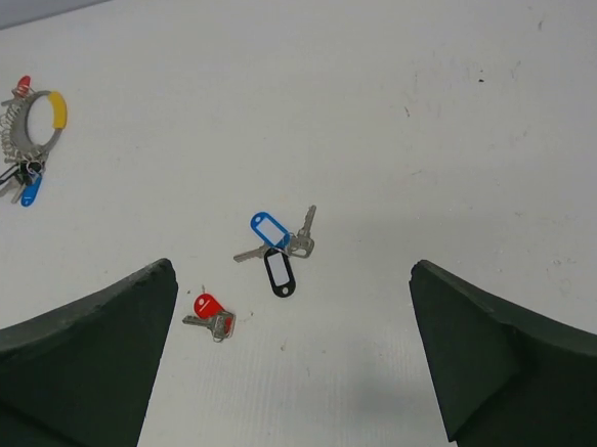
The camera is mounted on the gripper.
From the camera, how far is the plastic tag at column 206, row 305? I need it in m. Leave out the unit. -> 0.375
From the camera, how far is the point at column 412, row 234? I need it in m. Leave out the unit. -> 0.342
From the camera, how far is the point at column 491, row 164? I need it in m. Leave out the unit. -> 0.343
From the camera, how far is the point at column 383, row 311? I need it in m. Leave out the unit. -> 0.326
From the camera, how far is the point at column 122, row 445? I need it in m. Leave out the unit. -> 0.104
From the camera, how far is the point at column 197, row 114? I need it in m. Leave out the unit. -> 0.474
